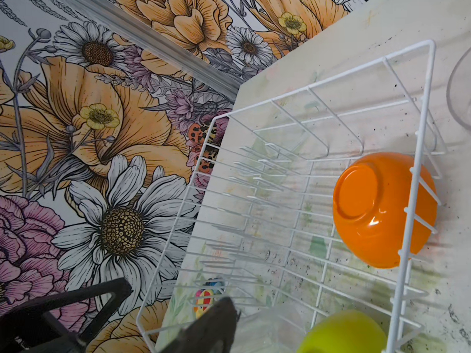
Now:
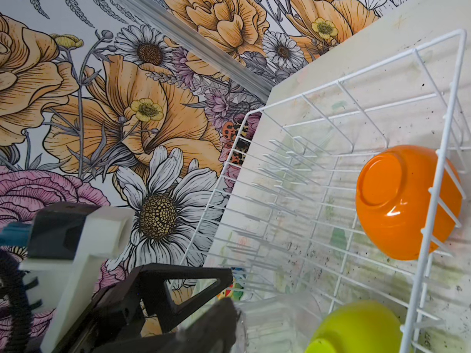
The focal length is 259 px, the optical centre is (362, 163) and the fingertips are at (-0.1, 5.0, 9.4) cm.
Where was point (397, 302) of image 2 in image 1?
[379, 310]
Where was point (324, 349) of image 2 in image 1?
out of view
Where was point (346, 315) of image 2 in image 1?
[328, 330]
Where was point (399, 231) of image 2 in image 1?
[378, 241]
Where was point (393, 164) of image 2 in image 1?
[368, 175]
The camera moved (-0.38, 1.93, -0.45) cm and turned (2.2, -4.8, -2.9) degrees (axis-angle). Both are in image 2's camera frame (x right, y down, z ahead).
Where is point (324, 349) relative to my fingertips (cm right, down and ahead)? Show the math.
Same point in image 1: out of view, so can't triangulate
Depth by eye ≈ 21.0 cm
Right of the camera ≈ -3.1 cm
Down from the camera ≈ 14.1 cm
Offset = (right, down, depth) − fingertips = (-3.1, 14.1, 21.0) − (-0.1, 5.0, 9.4) = (-3.0, 9.1, 11.6) cm
If I closed now, would that point be between the fingertips? no
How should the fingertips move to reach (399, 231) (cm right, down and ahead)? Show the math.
Same point in image 1: (378, 241)
Lens distortion: small
Corrected for the turn = (378, 241) rotated by (-2.2, 4.8, 2.9) degrees = (396, 254)
Parallax in y = 254 − 231 = 23 px
Pixels from centre = 254 − 163 = 91 px
Depth = (focal length × move down − pixels from centre × move ahead) / parallax = (259 × 1.93 − 91 × (-0.45)) / 23 = (499.87 − (-40.95)) / 23 = 540.82 / 23 = 23.5 cm
Right of the camera ≈ 3.4 cm
Down from the camera ≈ 5.8 cm
Offset = (right, down, depth) − fingertips = (3.4, 5.8, 23.5) − (-0.1, 5.0, 9.4) = (3.5, 0.8, 14.1) cm
If I closed now, would that point be between the fingertips? no
